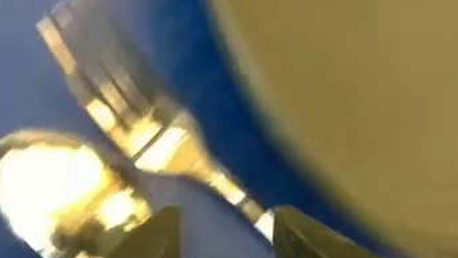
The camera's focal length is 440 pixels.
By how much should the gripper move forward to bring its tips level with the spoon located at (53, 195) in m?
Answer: Roughly 0.022 m.
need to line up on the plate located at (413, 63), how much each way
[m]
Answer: Right by 0.094 m, then up by 0.023 m.
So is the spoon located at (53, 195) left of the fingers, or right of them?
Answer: Left.
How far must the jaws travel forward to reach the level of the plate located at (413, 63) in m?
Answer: Roughly 0.107 m.
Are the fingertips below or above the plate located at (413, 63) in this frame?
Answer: Below.
